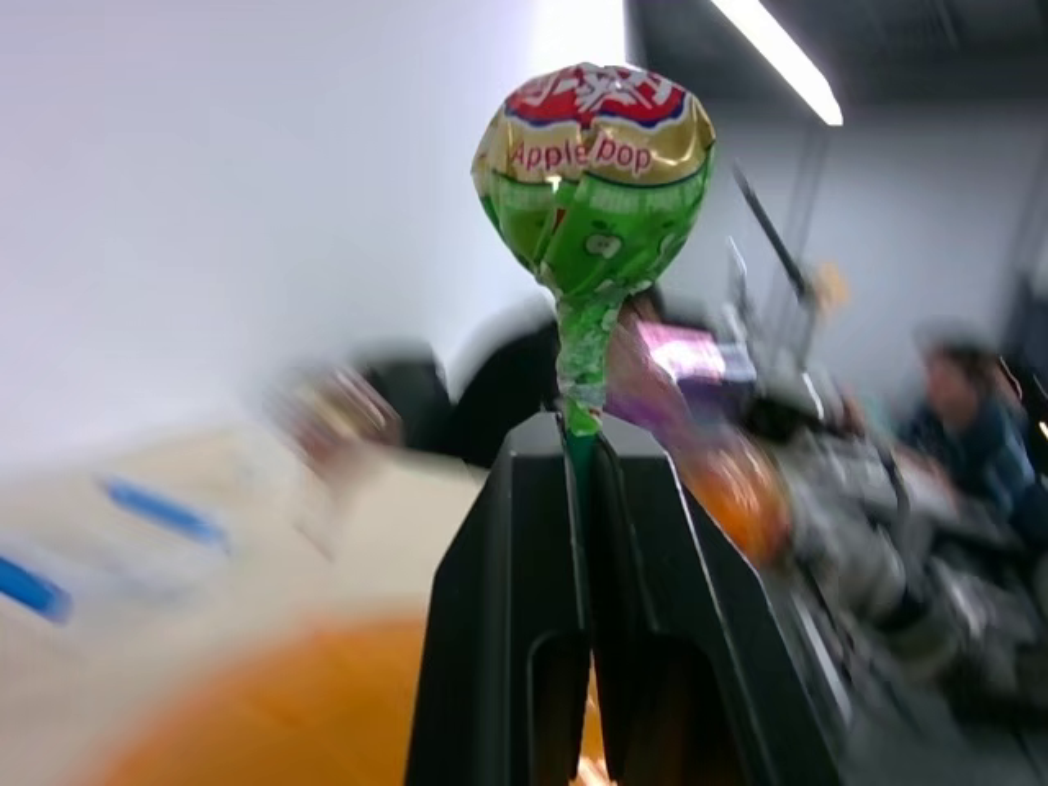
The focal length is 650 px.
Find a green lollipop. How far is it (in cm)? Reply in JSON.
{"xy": [593, 182], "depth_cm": 8.4}
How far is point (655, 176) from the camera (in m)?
0.09
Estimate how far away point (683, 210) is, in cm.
9.0
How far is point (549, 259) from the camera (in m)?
0.09
